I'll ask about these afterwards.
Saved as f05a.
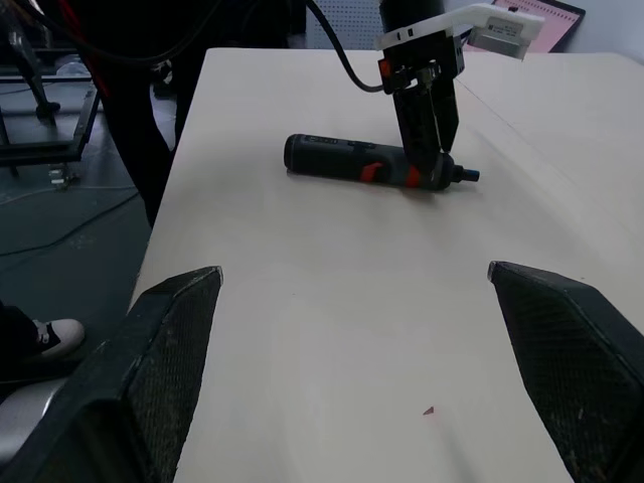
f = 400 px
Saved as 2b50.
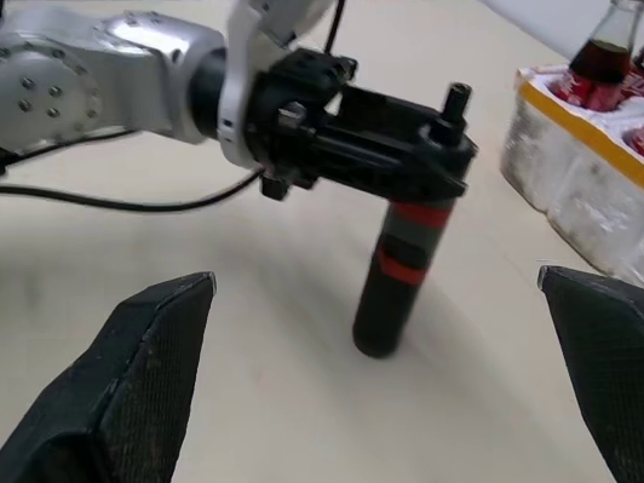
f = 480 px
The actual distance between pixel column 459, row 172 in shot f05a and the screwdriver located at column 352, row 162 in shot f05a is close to 0.092 metres.
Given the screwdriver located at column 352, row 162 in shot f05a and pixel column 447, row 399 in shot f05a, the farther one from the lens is the screwdriver located at column 352, row 162 in shot f05a.
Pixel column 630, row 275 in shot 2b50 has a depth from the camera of 0.366 metres.
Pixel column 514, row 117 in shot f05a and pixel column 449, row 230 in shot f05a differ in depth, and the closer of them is pixel column 449, row 230 in shot f05a.
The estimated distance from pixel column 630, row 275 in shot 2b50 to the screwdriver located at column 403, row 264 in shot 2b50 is 0.227 metres.
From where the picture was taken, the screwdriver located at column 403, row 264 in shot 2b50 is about 0.255 metres away.
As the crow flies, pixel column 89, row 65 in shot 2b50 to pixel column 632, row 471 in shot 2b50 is 0.249 metres.
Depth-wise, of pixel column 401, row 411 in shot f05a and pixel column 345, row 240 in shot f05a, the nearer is pixel column 401, row 411 in shot f05a.
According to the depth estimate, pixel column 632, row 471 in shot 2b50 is 0.069 metres from the camera.
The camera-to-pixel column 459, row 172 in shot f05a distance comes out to 0.340 metres.
